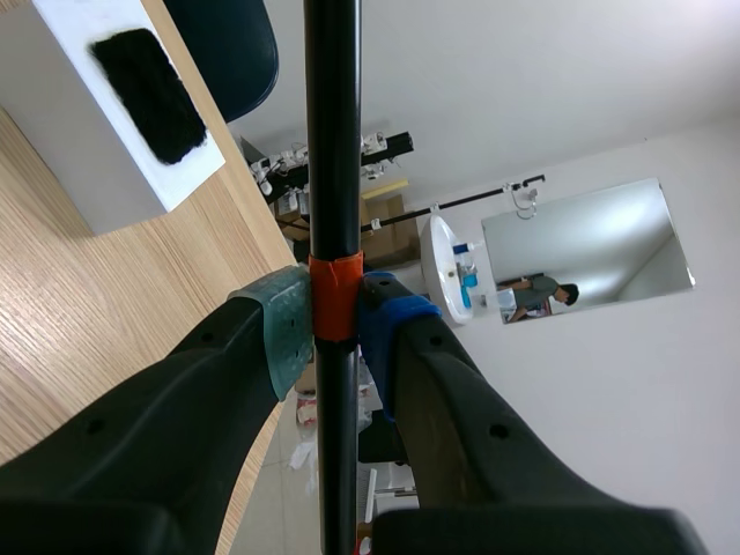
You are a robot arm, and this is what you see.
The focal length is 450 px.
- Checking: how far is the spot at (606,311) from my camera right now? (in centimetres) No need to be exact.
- About 239 cm from the camera.
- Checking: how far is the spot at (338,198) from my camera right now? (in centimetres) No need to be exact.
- About 11 cm from the camera.
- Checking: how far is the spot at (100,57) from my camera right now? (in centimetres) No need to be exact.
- About 31 cm from the camera.
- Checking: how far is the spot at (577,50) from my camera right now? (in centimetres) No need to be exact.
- About 174 cm from the camera.
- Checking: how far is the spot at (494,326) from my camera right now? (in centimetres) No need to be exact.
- About 256 cm from the camera.
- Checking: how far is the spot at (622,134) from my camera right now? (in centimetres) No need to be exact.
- About 235 cm from the camera.
